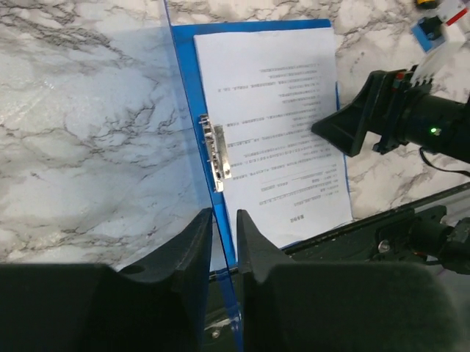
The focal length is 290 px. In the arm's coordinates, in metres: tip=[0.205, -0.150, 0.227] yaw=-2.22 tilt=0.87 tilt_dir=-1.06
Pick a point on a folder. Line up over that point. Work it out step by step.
Folder: pixel (183, 33)
Going straight down, the gripper lands at: (153, 179)
Error right in the image: about 0.036 m
Error up in the image: about 0.172 m
Image right, in the arm's axes = (cos(yaw), sin(yaw)) = (cos(-2.22), sin(-2.22)) = (-0.605, -0.797)
Image up, in the arm's axes = (-sin(yaw), cos(yaw)) = (0.797, -0.605)
Move = error right * image right + error up * image up = 0.036 * (-0.605, -0.797) + 0.172 * (0.797, -0.605) = (0.115, -0.133) m
New position = tip + move = (0.205, -0.150) + (0.115, -0.133) = (0.320, -0.283) m
Distance to move = sqrt(0.115^2 + (-0.133)^2) = 0.176 m
Lined up to begin with (within 0.02 m)? 0.176 >= 0.02, so no
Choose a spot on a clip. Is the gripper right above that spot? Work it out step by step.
Clip: pixel (214, 138)
Going straight down, the gripper lands at: (153, 179)
Error right in the image: about 0.075 m
Error up in the image: about 0.049 m
Image right, in the arm's axes = (cos(yaw), sin(yaw)) = (cos(-2.22), sin(-2.22)) = (-0.605, -0.797)
Image up, in the arm's axes = (-sin(yaw), cos(yaw)) = (0.797, -0.605)
Move = error right * image right + error up * image up = 0.075 * (-0.605, -0.797) + 0.049 * (0.797, -0.605) = (-0.006, -0.089) m
New position = tip + move = (0.205, -0.150) + (-0.006, -0.089) = (0.199, -0.239) m
Distance to move = sqrt((-0.006)^2 + (-0.089)^2) = 0.089 m
Lined up (within 0.02 m)? 0.089 >= 0.02, so no
